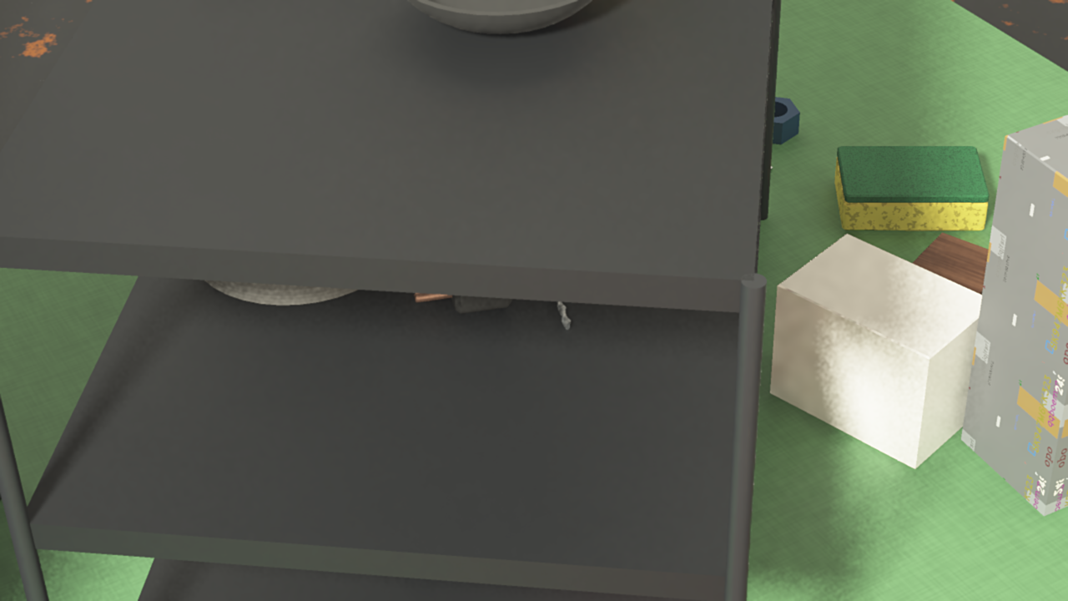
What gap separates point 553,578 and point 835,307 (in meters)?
0.318

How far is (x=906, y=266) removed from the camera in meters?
1.073

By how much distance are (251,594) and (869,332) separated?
0.344 m

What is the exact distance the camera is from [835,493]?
104.2 centimetres

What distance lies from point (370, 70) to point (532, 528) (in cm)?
19.8

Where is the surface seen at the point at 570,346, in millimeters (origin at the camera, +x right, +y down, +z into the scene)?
(16, 21, 891)

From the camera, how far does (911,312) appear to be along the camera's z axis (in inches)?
40.97

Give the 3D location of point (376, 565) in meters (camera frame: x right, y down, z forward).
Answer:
(-0.063, 0.106, 0.795)

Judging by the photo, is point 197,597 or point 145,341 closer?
point 145,341

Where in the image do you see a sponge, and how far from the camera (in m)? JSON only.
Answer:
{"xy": [910, 188], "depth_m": 1.221}

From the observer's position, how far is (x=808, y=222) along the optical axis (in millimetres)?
1242

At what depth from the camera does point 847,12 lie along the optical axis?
145.5 centimetres

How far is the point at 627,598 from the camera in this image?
96.5cm

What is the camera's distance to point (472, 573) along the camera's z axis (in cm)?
79.1

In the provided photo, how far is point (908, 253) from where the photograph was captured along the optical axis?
1213mm

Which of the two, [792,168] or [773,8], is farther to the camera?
[792,168]

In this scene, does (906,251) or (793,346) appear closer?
(793,346)

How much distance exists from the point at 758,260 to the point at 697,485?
16.27 inches
